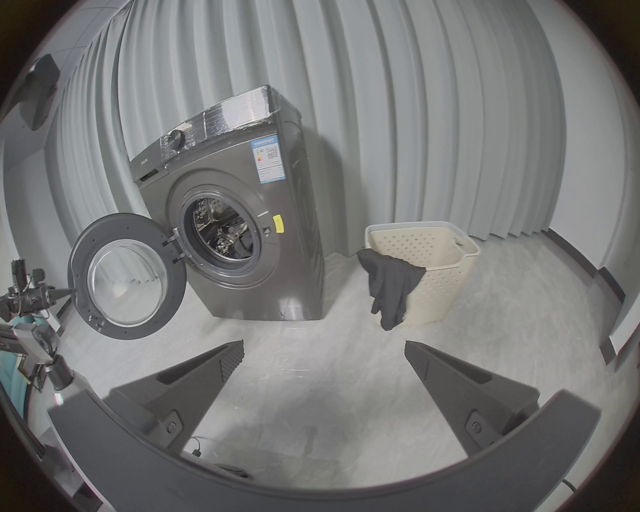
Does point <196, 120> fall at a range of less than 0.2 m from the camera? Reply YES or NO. NO.
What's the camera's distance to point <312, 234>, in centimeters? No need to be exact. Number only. 67
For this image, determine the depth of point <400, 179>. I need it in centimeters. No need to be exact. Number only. 88
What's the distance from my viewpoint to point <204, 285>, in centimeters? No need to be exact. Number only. 67
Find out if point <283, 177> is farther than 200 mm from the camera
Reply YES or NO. YES.
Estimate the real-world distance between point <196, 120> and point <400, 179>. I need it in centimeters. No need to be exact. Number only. 96
